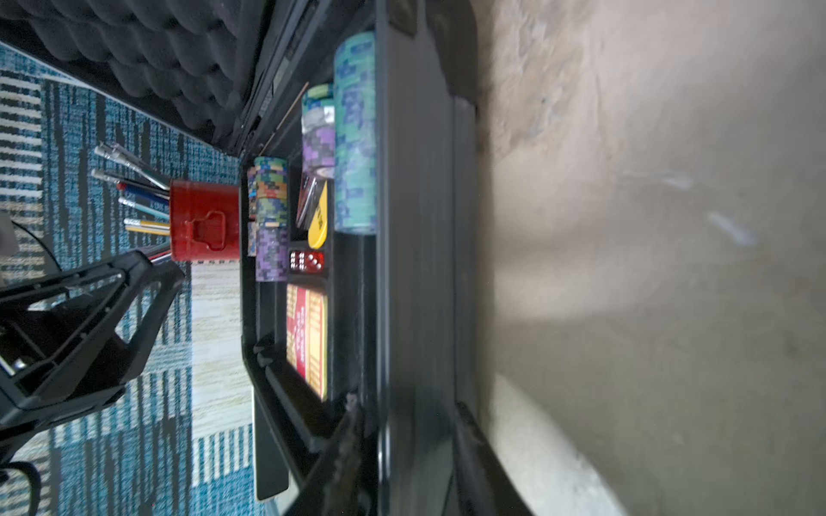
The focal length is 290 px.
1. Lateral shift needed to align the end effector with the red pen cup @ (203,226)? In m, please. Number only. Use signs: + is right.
-0.230
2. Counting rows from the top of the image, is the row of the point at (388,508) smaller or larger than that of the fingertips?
larger
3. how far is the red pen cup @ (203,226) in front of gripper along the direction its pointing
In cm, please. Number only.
23.8
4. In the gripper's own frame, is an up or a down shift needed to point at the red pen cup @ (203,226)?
down
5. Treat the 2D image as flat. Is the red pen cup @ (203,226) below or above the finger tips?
above
